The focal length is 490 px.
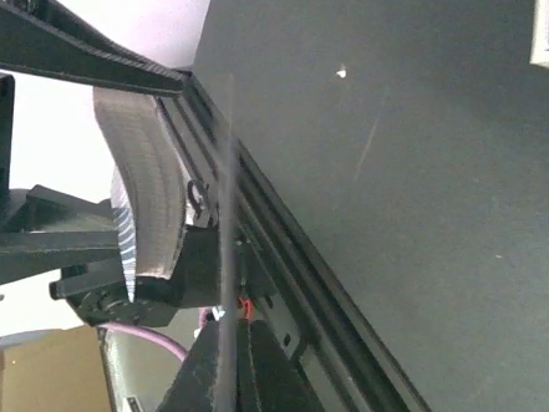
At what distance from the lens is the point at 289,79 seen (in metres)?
0.38

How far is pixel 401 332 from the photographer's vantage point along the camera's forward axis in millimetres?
280

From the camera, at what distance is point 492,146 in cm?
23.1

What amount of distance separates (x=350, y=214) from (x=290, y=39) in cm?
15.1

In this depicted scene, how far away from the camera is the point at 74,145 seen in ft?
2.06

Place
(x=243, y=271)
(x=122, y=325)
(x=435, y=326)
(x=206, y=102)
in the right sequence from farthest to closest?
(x=206, y=102) → (x=243, y=271) → (x=122, y=325) → (x=435, y=326)

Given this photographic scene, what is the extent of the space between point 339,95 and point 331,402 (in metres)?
0.20

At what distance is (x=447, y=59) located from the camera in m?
0.25

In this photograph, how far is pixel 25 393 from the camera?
2729 millimetres

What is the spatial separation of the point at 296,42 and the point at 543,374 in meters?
0.26

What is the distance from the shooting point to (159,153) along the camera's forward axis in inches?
5.74

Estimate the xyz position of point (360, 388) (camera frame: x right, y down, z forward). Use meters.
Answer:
(0.051, 0.111, 0.309)

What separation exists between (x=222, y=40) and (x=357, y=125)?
23.1 cm

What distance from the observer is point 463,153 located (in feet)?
0.80

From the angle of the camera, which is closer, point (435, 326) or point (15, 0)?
point (15, 0)

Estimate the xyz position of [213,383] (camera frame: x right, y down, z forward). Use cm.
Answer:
(-0.8, 2.4, 6.8)

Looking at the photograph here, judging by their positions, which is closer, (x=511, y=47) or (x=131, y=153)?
(x=131, y=153)

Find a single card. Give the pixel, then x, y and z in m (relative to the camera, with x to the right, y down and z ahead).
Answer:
(148, 183), at (-0.038, -0.007, 0.145)
